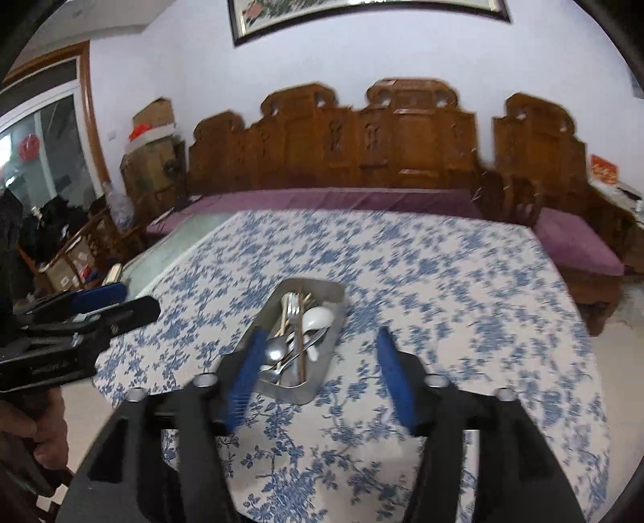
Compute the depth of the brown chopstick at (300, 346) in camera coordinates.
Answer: 37.2 cm
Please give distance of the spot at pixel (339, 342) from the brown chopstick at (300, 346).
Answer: 6.2 cm
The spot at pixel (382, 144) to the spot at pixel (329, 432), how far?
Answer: 136.0 cm
